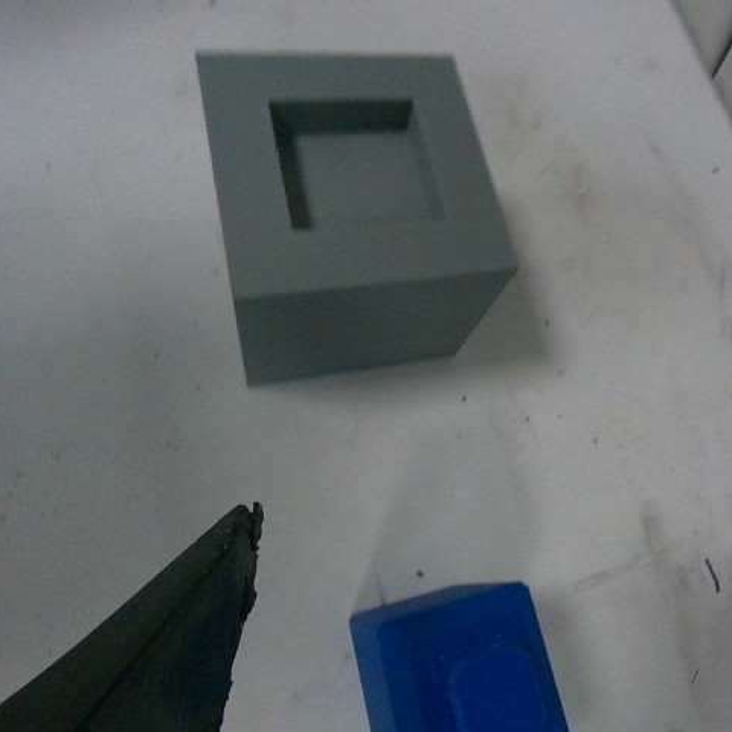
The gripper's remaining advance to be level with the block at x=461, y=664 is 0.7 inches.
